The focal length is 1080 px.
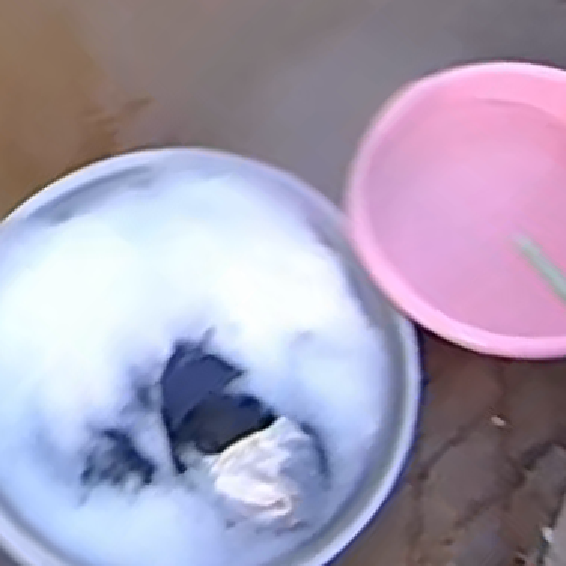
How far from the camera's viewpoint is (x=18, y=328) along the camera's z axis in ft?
4.25

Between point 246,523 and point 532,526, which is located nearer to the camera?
point 246,523

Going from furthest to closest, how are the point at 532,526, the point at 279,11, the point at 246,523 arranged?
the point at 279,11
the point at 532,526
the point at 246,523

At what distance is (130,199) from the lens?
136.0 centimetres

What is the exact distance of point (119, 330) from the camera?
1.33 m

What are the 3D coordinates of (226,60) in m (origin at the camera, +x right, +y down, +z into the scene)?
(-0.111, -0.437, 2.102)

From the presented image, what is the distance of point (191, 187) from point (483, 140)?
41.5 centimetres

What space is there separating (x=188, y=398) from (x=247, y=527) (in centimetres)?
17.4

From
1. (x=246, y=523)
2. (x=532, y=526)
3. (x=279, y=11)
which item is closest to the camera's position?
(x=246, y=523)

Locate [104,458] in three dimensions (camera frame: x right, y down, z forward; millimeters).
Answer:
(-214, 210, 1289)

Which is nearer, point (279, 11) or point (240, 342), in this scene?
point (240, 342)

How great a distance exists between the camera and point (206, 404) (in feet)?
4.40

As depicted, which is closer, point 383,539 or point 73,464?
point 73,464

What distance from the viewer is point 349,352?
4.435 feet

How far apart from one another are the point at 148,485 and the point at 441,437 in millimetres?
412

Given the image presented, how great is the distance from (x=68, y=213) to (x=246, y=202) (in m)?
0.23

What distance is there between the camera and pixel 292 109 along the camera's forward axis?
6.893 feet

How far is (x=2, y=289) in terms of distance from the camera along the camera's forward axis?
1309 millimetres

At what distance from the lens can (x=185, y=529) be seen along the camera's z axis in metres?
1.26

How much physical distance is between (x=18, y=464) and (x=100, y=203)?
1.112 ft

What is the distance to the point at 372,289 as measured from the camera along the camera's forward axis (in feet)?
4.47

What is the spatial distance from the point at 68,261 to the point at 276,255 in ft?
0.86

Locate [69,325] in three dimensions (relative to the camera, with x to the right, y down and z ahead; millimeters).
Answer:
(-263, 53, 1319)
